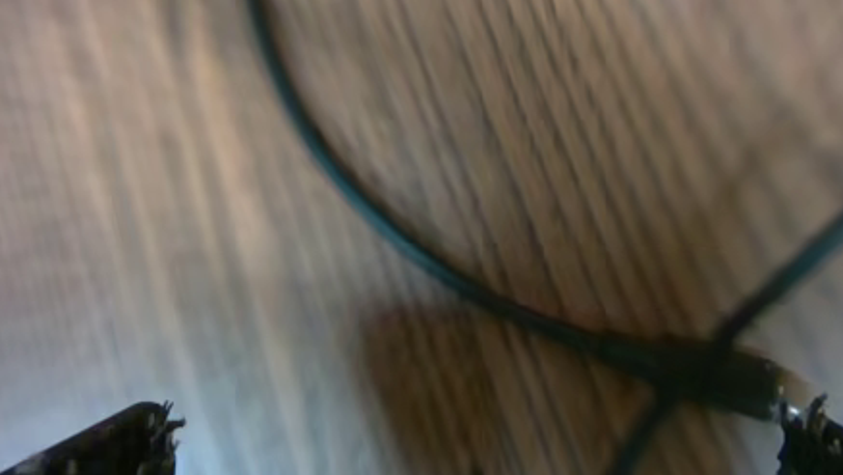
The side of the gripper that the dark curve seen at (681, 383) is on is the right.
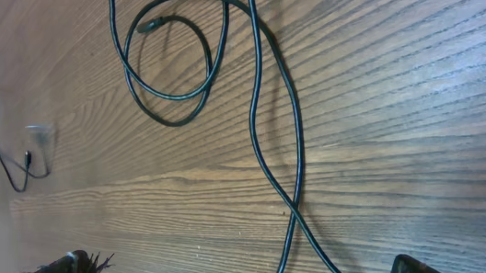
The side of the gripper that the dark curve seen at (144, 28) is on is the left.
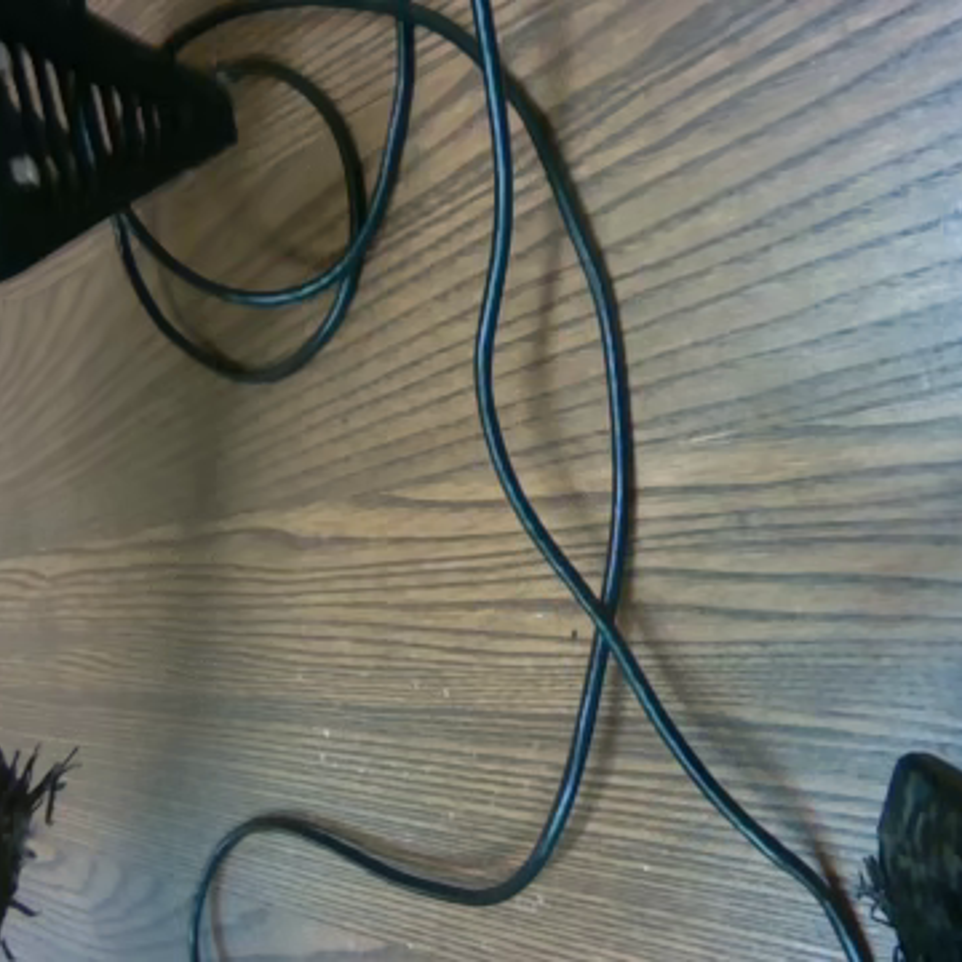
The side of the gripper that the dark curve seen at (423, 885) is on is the left.
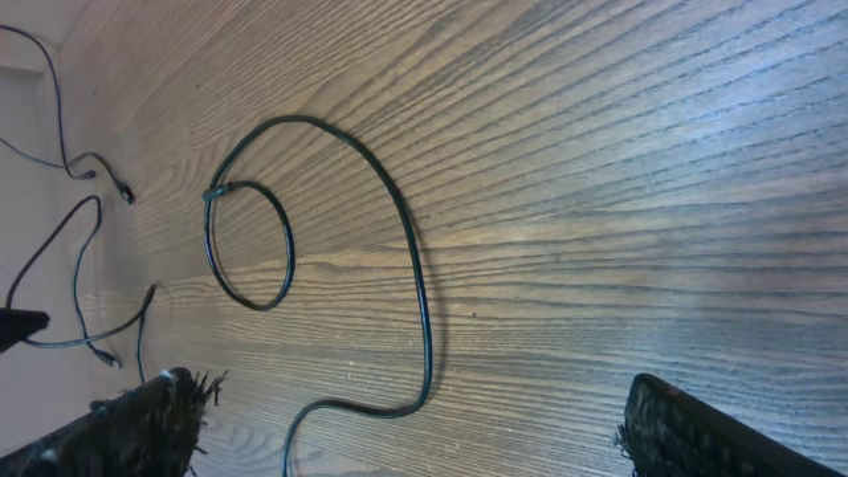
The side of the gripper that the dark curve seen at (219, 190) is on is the left.
